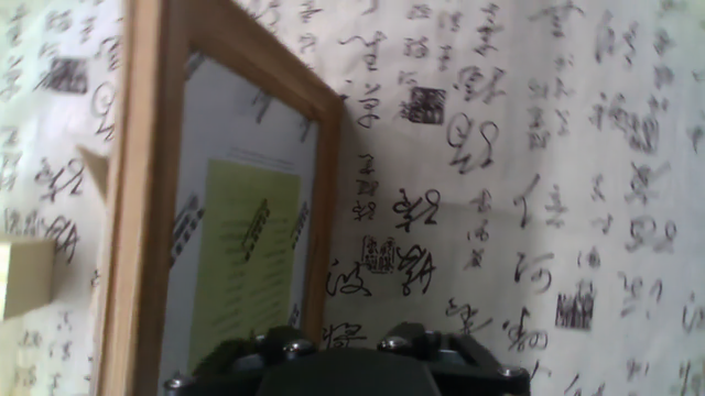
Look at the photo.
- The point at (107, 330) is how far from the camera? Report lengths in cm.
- Around 17.2 cm
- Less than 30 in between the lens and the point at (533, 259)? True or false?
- True
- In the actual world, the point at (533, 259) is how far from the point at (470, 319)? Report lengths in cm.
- Around 7.5 cm
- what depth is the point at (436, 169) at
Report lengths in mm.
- Around 428 mm
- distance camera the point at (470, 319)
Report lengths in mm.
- Around 427 mm
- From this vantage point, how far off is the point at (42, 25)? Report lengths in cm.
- Around 42.6 cm
